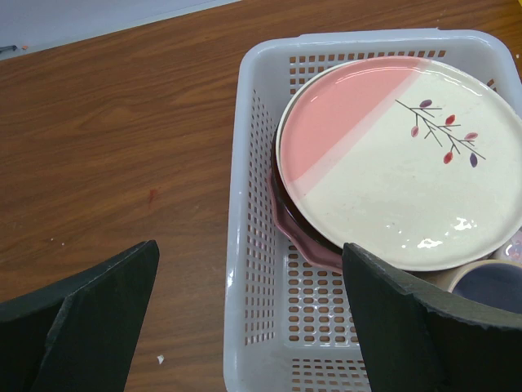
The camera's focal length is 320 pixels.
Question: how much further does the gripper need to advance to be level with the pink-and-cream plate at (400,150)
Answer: 5.3 inches

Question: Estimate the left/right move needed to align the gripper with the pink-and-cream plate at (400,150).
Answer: right by 5.0 inches

